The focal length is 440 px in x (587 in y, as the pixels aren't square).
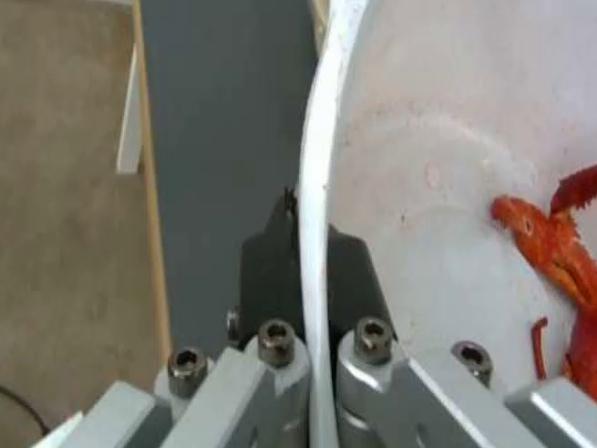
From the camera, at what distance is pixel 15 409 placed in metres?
0.857

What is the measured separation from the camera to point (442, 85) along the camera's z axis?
0.189 meters

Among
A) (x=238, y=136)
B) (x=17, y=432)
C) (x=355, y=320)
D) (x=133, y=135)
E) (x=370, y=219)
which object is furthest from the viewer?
(x=133, y=135)

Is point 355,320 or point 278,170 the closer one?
point 355,320

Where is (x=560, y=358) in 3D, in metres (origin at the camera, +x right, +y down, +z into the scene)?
(0.112, 0.043, 0.200)

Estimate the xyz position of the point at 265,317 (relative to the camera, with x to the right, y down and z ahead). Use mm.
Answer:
(-8, 16, 100)

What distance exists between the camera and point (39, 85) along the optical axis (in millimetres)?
1135

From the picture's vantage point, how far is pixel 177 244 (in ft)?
1.044

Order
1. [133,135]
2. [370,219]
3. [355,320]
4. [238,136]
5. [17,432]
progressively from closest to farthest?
[355,320] < [370,219] < [238,136] < [17,432] < [133,135]

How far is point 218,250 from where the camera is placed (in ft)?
1.077

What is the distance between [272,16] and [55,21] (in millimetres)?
1086

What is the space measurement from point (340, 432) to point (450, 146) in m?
0.130

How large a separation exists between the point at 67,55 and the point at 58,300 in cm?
55.5

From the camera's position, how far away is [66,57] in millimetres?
1188

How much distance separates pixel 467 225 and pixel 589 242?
0.200 feet

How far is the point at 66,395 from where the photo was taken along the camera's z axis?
0.893 meters

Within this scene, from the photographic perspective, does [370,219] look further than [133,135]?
No

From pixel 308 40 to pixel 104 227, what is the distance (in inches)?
31.38

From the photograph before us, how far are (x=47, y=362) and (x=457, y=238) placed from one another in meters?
0.961

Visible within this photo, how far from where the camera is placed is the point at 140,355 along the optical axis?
0.961m

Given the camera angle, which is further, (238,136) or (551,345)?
(238,136)

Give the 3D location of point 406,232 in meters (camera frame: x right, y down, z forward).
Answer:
(0.044, 0.003, 0.186)

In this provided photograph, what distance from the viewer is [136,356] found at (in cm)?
95.9
